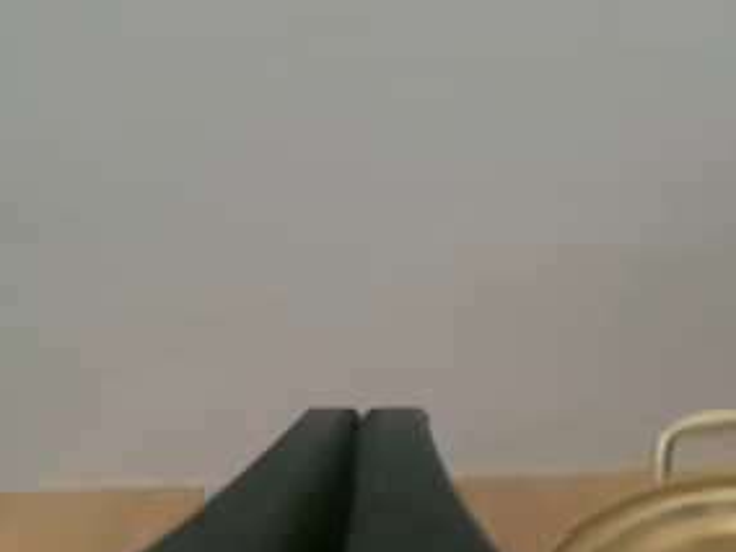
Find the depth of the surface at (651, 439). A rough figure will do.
roughly 531 mm
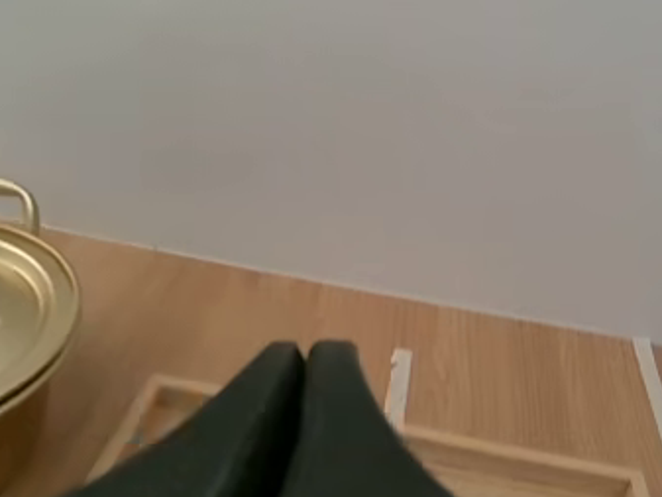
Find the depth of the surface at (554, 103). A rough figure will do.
roughly 456 mm
